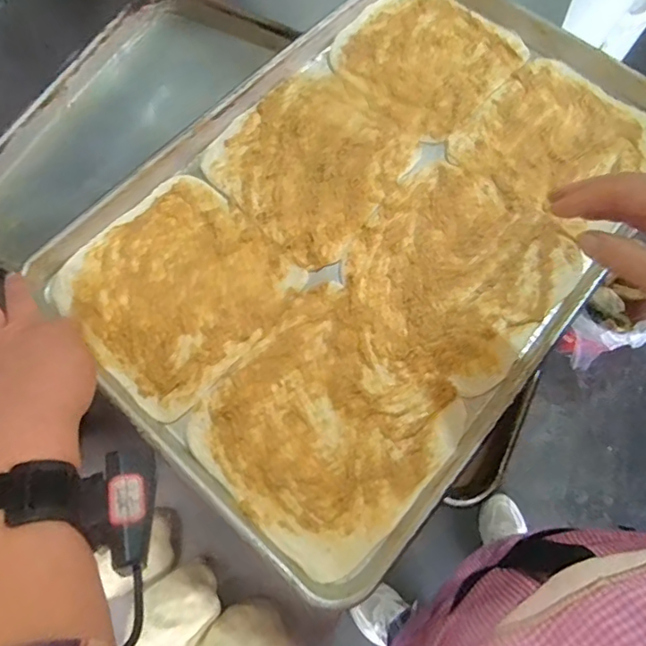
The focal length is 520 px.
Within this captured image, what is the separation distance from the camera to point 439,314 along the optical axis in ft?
1.539

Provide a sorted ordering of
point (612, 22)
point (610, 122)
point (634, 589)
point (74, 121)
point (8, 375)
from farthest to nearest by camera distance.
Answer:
point (612, 22)
point (74, 121)
point (610, 122)
point (8, 375)
point (634, 589)

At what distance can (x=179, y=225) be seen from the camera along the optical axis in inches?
20.01

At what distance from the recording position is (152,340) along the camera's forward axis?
469mm

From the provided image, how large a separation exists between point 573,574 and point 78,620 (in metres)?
0.259

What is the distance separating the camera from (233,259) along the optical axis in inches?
19.48

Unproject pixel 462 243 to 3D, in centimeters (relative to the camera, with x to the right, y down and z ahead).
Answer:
(13.7, -7.9, 49.1)

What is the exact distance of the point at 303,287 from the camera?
480mm

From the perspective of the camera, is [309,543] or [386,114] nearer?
[309,543]

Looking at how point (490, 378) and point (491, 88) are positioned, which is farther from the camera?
point (491, 88)

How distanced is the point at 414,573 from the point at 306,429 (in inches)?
35.82

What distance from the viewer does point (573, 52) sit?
0.550 meters

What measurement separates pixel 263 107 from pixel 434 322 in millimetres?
298

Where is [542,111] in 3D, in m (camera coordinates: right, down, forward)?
(0.237, -0.229, 0.527)

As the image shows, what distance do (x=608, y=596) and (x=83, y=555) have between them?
10.90 inches

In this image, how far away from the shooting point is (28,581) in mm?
276

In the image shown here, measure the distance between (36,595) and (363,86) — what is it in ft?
1.683

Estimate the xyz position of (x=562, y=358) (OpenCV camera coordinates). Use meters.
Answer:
(0.639, 0.091, 1.352)

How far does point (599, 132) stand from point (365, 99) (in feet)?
0.834

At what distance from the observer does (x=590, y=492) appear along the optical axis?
122.7cm

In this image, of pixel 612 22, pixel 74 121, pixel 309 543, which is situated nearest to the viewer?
pixel 309 543

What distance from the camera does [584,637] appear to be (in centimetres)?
25.3

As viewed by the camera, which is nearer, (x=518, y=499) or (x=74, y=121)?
(x=74, y=121)
